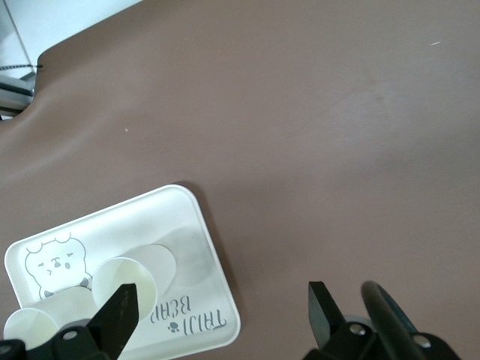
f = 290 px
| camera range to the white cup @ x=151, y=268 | 12.6 inches |
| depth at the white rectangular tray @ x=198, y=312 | 15.2 inches |
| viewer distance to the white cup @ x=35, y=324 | 13.3 inches |
